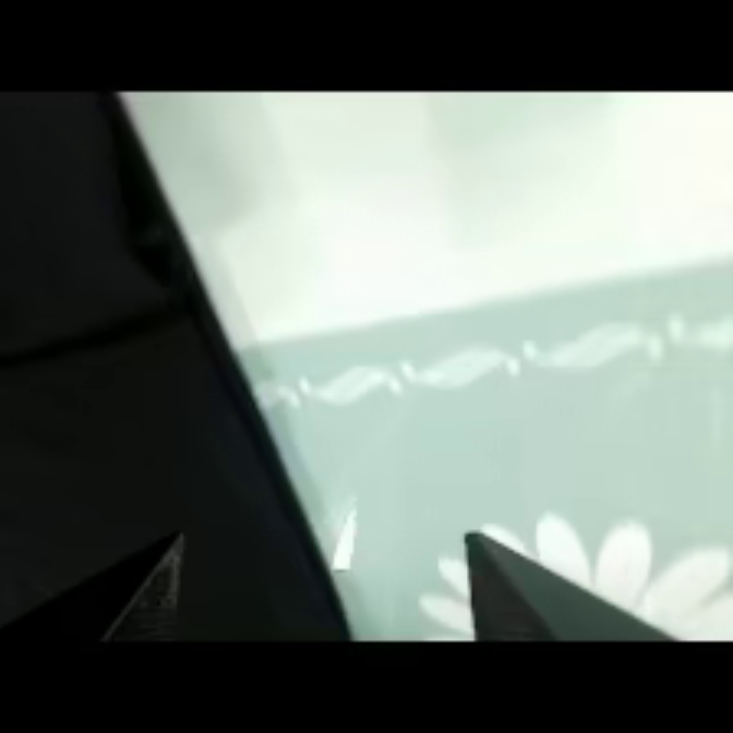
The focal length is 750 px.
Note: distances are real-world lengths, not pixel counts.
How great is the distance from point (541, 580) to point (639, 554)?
101 mm

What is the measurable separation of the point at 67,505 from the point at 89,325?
10.3 centimetres

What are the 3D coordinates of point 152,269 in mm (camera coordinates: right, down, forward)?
(-57, -47, 255)

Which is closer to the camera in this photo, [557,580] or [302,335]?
[557,580]

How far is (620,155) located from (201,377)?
6.12 inches

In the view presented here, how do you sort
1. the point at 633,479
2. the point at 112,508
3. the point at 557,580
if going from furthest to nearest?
the point at 112,508 → the point at 633,479 → the point at 557,580

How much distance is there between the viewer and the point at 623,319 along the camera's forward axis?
0.206 meters

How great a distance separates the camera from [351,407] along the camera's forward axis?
25.4 centimetres

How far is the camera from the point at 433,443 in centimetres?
24.9

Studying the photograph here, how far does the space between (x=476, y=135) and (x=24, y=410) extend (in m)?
0.219

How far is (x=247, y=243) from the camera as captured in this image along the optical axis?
23.5cm

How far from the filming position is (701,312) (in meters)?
0.198

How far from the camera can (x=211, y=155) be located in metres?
0.224

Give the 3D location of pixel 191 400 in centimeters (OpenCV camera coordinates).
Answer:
(-4.8, -0.2, 28.1)

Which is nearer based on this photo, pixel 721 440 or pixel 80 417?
pixel 721 440

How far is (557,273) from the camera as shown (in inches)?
8.06

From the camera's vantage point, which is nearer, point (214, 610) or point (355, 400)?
point (355, 400)

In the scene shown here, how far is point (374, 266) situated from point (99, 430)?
146 mm

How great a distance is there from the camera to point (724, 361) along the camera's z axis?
0.202 meters

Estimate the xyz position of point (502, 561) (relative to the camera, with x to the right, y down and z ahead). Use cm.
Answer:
(4.3, 3.6, 17.4)

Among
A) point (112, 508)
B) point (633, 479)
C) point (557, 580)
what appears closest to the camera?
point (557, 580)

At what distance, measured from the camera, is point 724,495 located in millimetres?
222

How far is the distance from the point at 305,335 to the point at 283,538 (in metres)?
0.097
